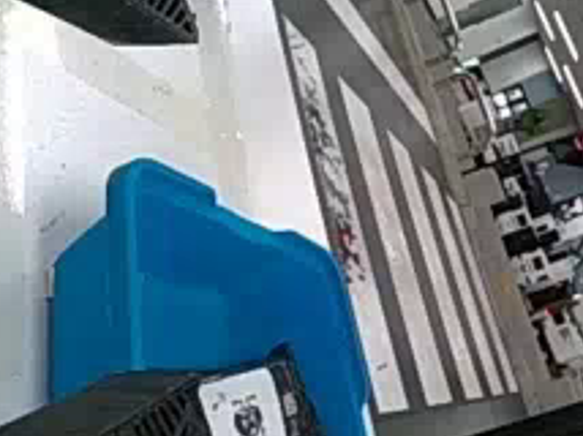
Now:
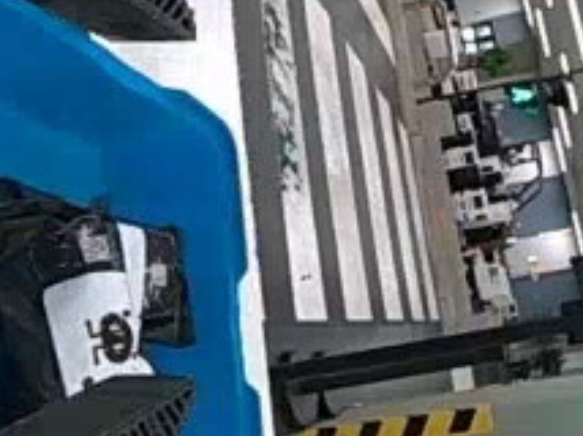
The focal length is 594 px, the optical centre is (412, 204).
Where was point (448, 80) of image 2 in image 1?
[489, 148]
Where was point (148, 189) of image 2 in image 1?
[266, 326]
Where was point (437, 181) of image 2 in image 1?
[493, 248]
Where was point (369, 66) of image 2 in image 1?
[411, 148]
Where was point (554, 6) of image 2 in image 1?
[580, 60]
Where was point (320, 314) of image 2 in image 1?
[400, 403]
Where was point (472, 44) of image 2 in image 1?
[506, 109]
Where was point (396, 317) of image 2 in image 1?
[475, 394]
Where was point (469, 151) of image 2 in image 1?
[521, 213]
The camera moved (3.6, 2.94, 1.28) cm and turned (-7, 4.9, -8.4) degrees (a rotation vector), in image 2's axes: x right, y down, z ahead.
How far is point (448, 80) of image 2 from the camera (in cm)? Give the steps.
Match in image 1: (489, 148)
Lens distortion: small
Without the rotation = (489, 148) rotated by (7, -4.9, 8.4) degrees = (452, 83)
Shift in x = 452 - 448 = 4 px, too small to triangulate
Depth by eye ≈ 705.7 cm
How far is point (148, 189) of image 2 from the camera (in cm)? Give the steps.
Match in image 1: (266, 326)
Lens distortion: small
Without the rotation = (266, 326) rotated by (7, -4.9, 8.4) degrees = (202, 228)
Shift in x = 202 - 148 = 54 px
Pixels from centre = 202 - 412 = -210 px
Depth = (focal length · move right - pixels from centre · move ahead) / shift = (594 · 3.6 - (-210) · 1.28) / 54 = (2138.4 - (-268.8)) / 54 = 2407.2 / 54 = 44.6 cm
